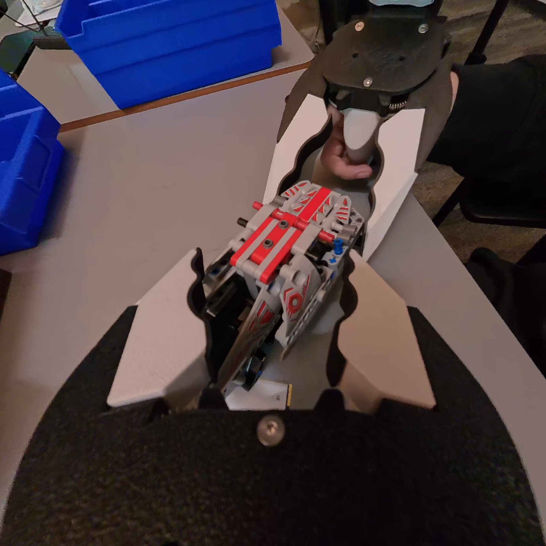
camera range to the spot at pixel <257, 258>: 12.4 centimetres
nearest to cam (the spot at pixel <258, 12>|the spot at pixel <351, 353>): The spot at pixel <351, 353>
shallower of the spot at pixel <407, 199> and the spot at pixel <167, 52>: The spot at pixel <407, 199>
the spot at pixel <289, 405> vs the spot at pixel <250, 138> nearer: The spot at pixel <289, 405>
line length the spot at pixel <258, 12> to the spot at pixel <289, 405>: 49.2 centimetres
